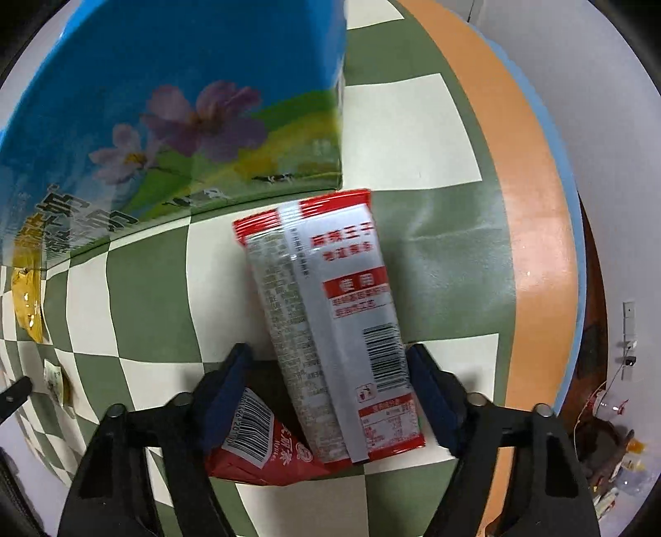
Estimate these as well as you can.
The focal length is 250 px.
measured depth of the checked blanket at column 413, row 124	10.7 centimetres
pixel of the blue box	column 174, row 108
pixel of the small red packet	column 265, row 450
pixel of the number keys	Not in view
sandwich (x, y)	No sandwich in this image
